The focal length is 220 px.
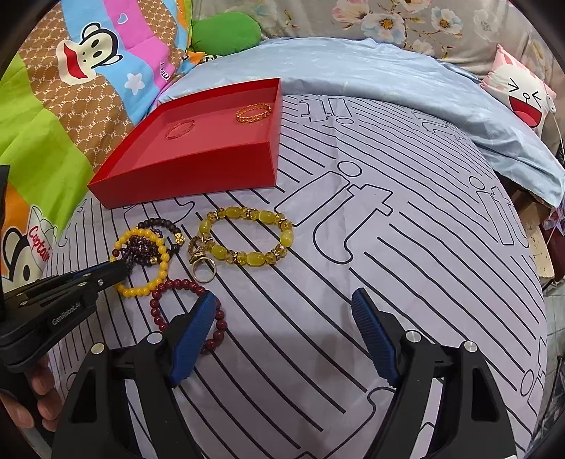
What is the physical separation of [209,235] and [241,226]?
2.9 centimetres

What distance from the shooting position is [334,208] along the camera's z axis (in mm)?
186

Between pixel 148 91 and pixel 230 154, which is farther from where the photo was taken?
pixel 148 91

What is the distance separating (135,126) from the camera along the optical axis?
360mm

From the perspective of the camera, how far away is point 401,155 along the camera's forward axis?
8.77 inches

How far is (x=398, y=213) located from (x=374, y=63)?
0.557 metres

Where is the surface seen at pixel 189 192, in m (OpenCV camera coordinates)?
(-0.098, -0.047, 0.210)

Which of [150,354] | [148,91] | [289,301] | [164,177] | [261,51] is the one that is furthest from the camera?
[261,51]

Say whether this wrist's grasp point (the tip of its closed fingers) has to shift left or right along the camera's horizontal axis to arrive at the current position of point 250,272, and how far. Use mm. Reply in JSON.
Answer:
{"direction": "left", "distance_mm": 26}

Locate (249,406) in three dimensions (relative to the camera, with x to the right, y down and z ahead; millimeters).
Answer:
(-21, 106, 107)

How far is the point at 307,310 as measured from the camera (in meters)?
0.140

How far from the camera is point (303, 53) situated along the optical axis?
0.517 metres

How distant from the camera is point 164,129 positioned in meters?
0.343

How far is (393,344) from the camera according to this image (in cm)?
6.9

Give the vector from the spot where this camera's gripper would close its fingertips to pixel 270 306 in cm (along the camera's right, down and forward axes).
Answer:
(-1.0, 1.0, 1.6)

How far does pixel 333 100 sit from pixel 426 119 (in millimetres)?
174

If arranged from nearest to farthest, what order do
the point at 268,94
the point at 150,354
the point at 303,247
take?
the point at 150,354 < the point at 303,247 < the point at 268,94

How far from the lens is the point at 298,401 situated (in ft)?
0.350

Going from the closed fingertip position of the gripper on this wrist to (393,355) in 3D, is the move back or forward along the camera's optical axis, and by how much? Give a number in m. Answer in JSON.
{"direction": "back", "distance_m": 0.064}

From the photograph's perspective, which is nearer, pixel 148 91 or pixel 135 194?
pixel 135 194

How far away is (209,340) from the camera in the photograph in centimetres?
13.0

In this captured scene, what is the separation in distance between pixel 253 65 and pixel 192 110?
252 millimetres

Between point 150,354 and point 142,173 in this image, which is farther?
point 142,173

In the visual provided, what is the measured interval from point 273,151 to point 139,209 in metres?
0.169

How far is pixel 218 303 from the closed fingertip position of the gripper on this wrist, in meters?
0.051

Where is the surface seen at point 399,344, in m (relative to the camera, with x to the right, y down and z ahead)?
(0.045, 0.041, 0.069)

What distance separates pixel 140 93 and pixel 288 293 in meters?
0.548
